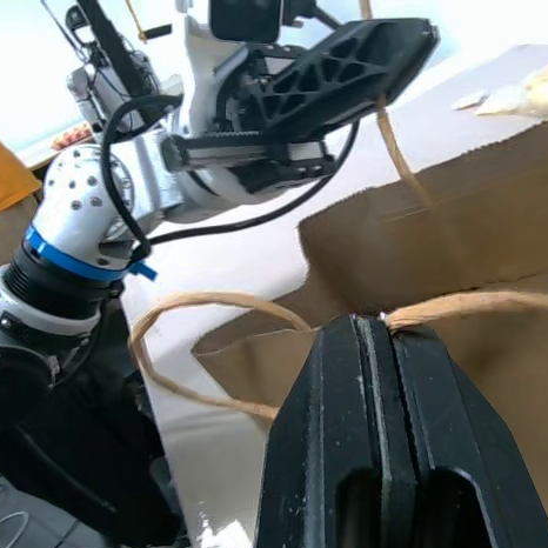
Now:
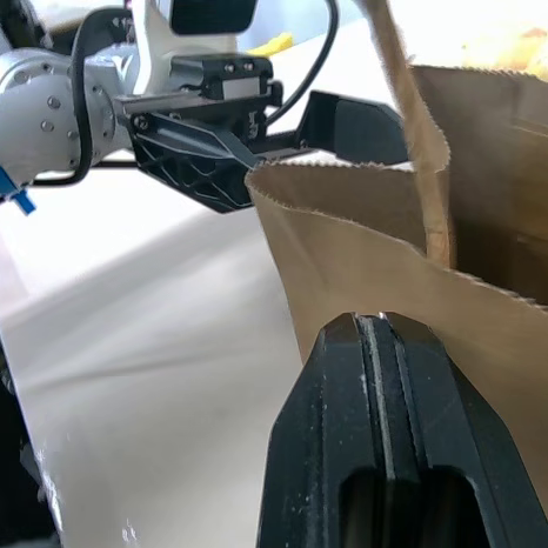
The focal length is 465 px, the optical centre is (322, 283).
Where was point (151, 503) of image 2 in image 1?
[252, 495]
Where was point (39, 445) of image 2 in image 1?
[172, 449]
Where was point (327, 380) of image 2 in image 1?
on the gripper
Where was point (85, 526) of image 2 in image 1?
[206, 509]
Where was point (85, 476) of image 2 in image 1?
[205, 474]
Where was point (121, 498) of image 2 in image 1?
[231, 490]
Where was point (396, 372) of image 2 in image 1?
on the gripper
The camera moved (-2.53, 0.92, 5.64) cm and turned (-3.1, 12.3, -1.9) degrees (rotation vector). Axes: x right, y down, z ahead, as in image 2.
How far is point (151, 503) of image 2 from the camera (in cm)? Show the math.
In image 1: (252, 495)
Lens distortion: small
Without the rotation = (252, 495) rotated by (3.1, -12.3, 1.9) degrees = (141, 472)
Shift in y = 472 - 503 = -31 px
Pixels from centre = 472 - 283 = 189 px
Depth = (focal length * move down - pixels from centre * move ahead) / shift = (465 * 0.92 - 189 * 5.64) / (-31) = (427.8 - 1065.96) / (-31) = -638.16 / (-31) = 20.6 cm
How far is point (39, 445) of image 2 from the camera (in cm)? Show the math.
In image 1: (172, 449)
Lens distortion: small
Without the rotation = (172, 449) rotated by (3.1, -12.3, 1.9) degrees = (50, 429)
Shift in y = 429 - 445 = -16 px
Pixels from centre = 429 - 283 = 146 px
Depth = (focal length * move down - pixels from centre * move ahead) / shift = (465 * 0.92 - 146 * 5.64) / (-16) = (427.8 - 823.44) / (-16) = -395.64 / (-16) = 24.7 cm
